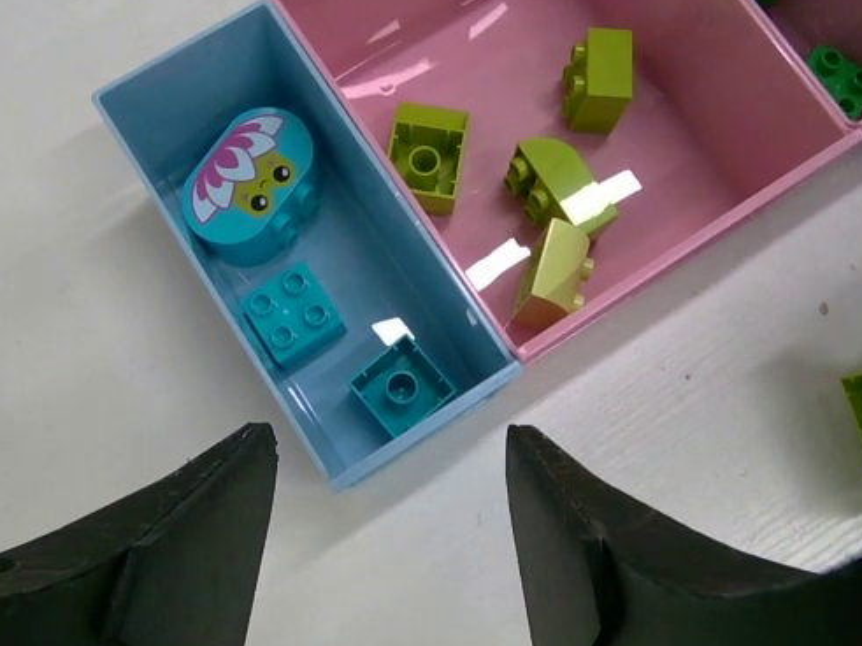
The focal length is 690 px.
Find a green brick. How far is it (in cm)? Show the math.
Position in the image: (601, 69)
Edges: (598, 28), (598, 132)
Apparent size = 132 - 28 = 104 px
True size: about 4.3 cm
Depth = focal length * true size / apparent size = 690 * 4.3 / 104 = 28.5 cm
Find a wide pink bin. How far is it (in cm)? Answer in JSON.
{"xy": [467, 21], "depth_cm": 32.4}
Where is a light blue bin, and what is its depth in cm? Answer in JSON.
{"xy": [390, 283], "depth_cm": 30.3}
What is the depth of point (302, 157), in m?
0.28
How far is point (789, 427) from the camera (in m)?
0.30
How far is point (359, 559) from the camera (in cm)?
28.5
